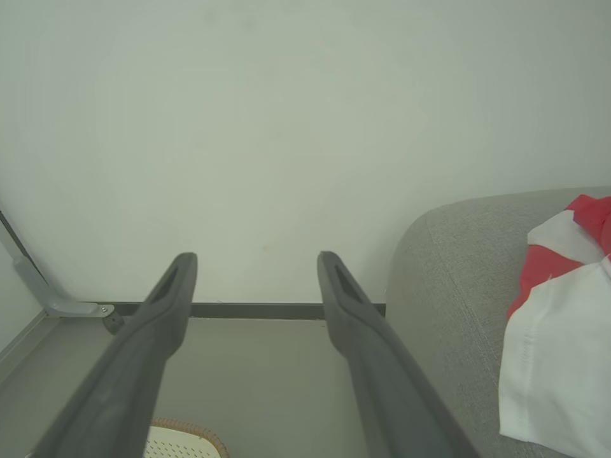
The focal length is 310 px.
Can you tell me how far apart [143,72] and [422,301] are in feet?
1.764

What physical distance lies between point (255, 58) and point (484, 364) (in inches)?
18.51

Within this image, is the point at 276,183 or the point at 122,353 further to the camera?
the point at 276,183

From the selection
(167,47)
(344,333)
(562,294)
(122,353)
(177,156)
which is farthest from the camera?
(177,156)

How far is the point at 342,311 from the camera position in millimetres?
88

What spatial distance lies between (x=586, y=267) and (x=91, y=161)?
28.37 inches

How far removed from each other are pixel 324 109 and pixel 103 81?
1.247ft

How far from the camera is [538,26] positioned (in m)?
0.418

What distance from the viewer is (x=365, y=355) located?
0.075 meters

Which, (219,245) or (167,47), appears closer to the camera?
(167,47)

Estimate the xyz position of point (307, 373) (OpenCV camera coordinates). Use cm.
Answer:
(0.2, 28.7, 61.9)

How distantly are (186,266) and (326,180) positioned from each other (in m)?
0.477

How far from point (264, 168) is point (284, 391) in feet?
1.381

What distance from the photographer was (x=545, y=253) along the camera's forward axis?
270 millimetres

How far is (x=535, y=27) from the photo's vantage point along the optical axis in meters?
0.419

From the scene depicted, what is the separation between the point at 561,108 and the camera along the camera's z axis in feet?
1.538

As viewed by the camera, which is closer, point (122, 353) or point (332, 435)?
point (122, 353)

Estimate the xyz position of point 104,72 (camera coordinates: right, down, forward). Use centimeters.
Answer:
(-33.8, -26.6, 48.1)

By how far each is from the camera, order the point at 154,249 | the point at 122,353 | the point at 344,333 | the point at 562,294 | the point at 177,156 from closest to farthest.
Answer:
the point at 122,353 < the point at 344,333 < the point at 562,294 < the point at 177,156 < the point at 154,249

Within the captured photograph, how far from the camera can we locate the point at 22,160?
58.0 centimetres

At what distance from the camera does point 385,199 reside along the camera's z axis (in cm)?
56.7

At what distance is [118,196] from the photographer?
0.610m

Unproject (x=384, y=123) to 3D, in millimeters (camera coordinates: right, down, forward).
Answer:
(121, -163, 499)
